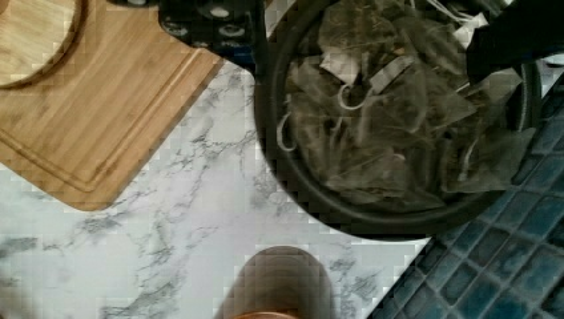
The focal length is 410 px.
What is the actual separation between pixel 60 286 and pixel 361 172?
31.4 centimetres

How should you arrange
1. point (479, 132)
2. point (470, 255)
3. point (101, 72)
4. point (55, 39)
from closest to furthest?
point (479, 132) → point (470, 255) → point (55, 39) → point (101, 72)

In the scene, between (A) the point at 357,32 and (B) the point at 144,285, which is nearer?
(A) the point at 357,32

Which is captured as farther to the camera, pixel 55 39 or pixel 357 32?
pixel 55 39

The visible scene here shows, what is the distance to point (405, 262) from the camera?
36.0 cm

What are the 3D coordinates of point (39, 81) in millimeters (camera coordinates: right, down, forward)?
(-216, -64, 356)

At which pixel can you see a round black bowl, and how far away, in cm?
(399, 215), 22.3 cm

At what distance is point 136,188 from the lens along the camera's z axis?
373 millimetres

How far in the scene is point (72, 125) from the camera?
1.168ft

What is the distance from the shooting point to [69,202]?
0.358 m

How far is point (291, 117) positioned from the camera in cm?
22.0

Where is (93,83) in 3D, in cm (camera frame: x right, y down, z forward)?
(-16.7, -6.2, 35.4)

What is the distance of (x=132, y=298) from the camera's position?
37.3 centimetres

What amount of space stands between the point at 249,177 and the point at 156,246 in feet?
0.345

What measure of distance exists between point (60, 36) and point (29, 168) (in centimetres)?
11.8

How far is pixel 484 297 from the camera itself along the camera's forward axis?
0.261m

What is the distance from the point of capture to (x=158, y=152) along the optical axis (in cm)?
37.1

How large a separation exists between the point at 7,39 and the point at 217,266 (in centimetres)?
25.7
